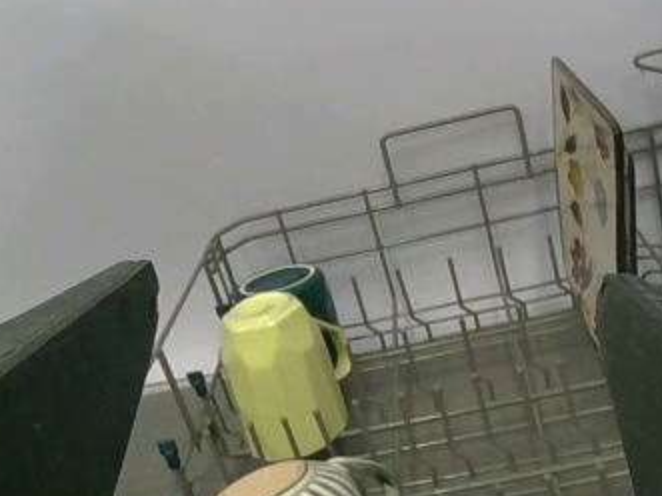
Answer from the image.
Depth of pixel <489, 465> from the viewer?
Estimated at 59.4 centimetres.
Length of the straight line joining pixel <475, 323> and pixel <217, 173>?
29.5 centimetres
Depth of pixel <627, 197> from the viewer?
Around 48.7 centimetres.
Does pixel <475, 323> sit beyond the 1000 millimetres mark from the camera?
No.
